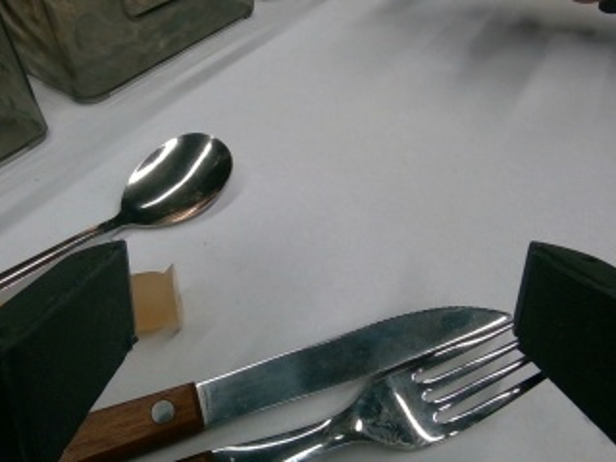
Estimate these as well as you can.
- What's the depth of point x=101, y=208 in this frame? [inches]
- 6.5 in
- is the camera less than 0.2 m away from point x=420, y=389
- yes
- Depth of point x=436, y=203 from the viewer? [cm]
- 18.9 cm
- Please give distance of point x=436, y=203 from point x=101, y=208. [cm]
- 14.3 cm
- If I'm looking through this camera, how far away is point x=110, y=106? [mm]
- 207 mm
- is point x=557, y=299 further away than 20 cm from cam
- no
